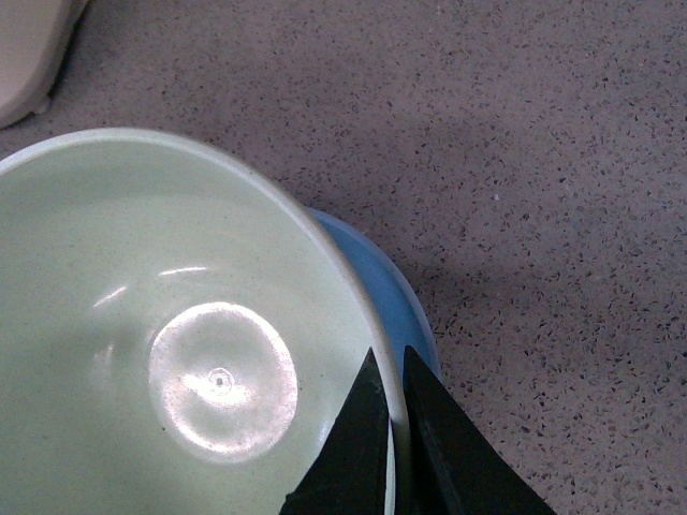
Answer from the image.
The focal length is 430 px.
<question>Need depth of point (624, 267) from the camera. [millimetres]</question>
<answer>183</answer>
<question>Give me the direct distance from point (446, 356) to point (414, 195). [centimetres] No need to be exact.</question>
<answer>8</answer>
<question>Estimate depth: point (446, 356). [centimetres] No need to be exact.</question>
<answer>18</answer>
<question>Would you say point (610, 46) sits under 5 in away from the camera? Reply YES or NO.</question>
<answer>NO</answer>
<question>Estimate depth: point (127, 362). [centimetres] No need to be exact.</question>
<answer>14</answer>
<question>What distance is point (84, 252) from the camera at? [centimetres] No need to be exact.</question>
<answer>13</answer>
